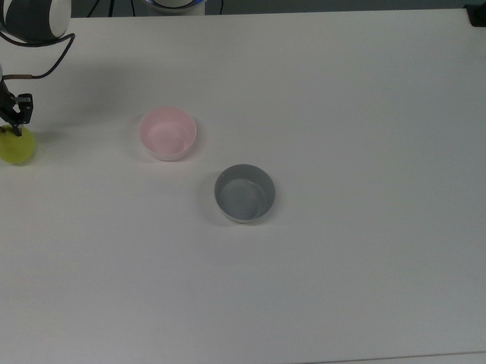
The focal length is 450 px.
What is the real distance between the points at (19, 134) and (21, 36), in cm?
27.2
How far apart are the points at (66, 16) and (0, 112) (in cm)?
23.3
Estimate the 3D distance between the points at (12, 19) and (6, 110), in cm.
21.4
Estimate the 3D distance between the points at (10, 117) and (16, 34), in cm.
21.0
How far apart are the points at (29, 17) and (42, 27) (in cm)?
2.2
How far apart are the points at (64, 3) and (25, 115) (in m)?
0.256
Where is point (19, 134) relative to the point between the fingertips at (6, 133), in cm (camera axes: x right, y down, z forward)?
2.7, 0.3, -0.7
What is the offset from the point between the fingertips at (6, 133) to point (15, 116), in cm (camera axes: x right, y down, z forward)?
3.3, -2.7, -3.9
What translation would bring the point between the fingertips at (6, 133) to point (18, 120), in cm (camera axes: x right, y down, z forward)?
4.1, -1.8, -4.2
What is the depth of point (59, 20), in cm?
62.3
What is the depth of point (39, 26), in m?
0.610
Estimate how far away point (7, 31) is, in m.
0.636
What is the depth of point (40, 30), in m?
0.614
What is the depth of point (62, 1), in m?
0.619
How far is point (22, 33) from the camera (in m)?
0.619
